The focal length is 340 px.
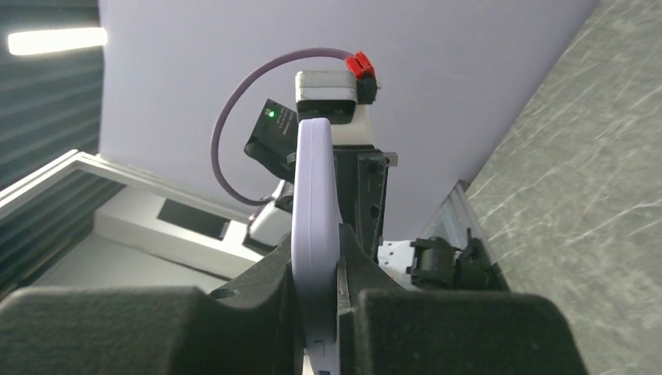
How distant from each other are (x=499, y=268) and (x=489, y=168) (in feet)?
0.78

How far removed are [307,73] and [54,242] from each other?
363.2 centimetres

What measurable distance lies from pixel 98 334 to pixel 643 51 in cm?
65.4

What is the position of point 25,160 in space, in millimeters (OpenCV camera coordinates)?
(-2168, -176, 2329)

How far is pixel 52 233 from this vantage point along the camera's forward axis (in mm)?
2829

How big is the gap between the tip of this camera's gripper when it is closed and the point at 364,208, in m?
0.11

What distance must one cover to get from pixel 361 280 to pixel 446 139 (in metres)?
0.75

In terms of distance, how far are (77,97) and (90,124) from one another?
0.30 metres

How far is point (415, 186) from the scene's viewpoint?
847 millimetres

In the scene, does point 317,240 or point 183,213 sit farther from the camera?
point 183,213

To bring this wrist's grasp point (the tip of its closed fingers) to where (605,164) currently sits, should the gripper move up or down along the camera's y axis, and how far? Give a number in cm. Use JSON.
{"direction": "up", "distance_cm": 4.8}

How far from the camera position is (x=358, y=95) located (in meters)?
0.24

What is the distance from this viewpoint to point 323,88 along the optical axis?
0.23m

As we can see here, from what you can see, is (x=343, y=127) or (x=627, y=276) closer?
(x=343, y=127)

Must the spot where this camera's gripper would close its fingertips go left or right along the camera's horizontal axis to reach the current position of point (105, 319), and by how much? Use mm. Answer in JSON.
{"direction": "left", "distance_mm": 17}

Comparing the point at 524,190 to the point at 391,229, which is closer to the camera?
the point at 524,190

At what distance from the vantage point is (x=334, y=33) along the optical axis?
2.219ft

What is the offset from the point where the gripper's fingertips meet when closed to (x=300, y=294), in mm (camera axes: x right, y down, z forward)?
(-4, 11, -56)

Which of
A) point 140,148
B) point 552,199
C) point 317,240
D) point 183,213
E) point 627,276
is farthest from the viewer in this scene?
point 183,213

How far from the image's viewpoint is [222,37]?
2.291ft

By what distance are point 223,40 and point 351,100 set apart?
58.6cm

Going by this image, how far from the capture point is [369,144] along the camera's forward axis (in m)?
0.27

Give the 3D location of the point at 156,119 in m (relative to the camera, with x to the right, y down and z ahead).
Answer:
(-0.430, -0.159, 0.802)

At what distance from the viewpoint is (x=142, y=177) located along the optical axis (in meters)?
0.86

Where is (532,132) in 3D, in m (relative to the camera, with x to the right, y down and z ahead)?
(0.368, -0.101, 0.636)

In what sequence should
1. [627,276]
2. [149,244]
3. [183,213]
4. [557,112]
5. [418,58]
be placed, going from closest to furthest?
[627,276] → [557,112] → [418,58] → [183,213] → [149,244]

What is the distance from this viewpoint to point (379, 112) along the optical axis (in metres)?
0.75
